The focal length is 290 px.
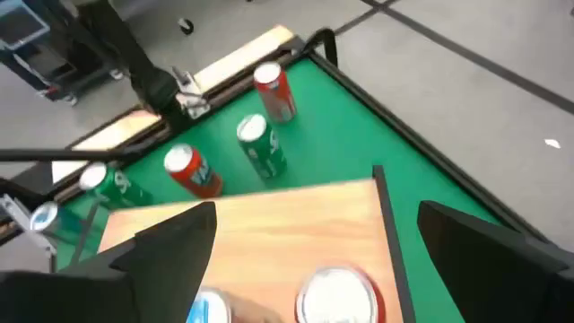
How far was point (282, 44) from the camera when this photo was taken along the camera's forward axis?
2.549 ft

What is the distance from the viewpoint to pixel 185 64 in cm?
237.2

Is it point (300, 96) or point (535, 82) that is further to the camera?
point (535, 82)

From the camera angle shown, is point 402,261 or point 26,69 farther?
point 26,69

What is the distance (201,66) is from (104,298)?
8.092 ft

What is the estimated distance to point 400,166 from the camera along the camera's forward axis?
1.751 feet

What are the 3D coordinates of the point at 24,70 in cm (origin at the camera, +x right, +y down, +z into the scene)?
(-201.1, -70.7, 218.6)

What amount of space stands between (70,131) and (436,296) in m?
2.67

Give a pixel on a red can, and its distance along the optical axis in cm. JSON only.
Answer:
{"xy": [336, 296], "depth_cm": 20.0}

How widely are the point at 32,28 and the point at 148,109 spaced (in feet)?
6.89

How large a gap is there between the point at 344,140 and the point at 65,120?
260.7cm

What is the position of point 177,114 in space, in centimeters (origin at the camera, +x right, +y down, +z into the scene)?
(-26.1, -11.4, 67.9)

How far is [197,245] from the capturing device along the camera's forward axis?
3.51 inches

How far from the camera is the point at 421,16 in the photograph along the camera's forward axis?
6.572 feet

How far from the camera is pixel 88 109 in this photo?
7.640ft

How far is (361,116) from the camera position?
2.015ft

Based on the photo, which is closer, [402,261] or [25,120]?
[402,261]

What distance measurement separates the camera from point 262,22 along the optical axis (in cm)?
243.1
